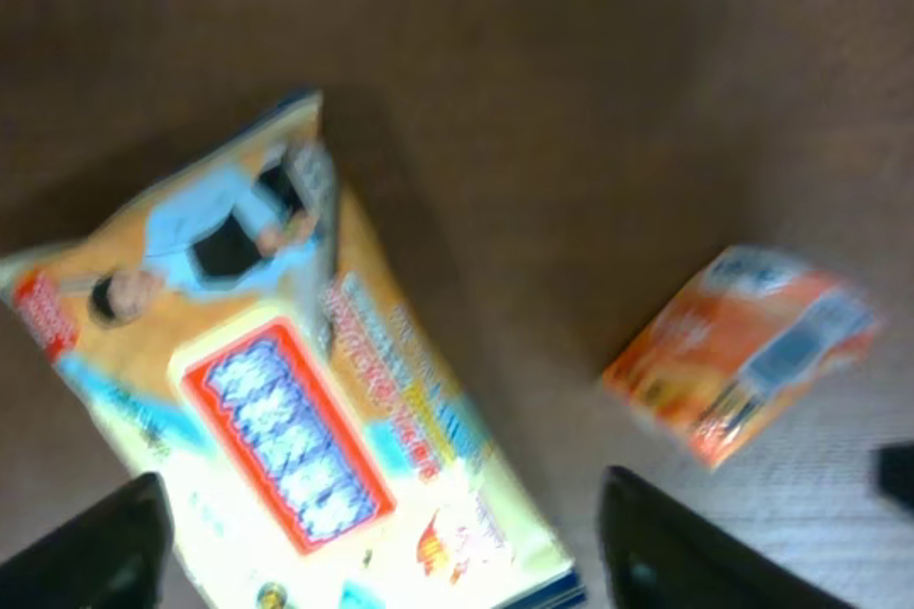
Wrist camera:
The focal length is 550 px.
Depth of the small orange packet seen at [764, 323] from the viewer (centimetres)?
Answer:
18 cm or so.
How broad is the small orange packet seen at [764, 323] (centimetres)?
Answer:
Somewhere near 7 cm.
